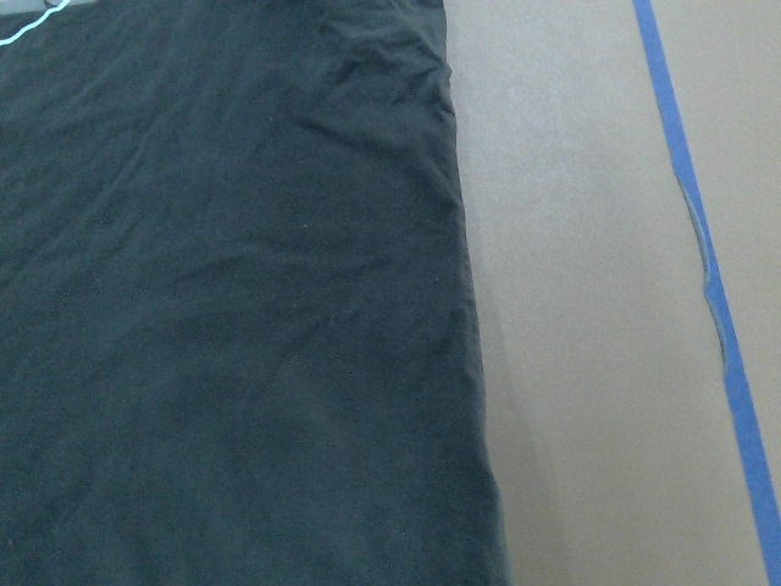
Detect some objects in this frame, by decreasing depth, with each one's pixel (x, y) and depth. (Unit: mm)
- dark gray cloth: [239, 335], 275 mm
- blue tape strip: [747, 430], 238 mm

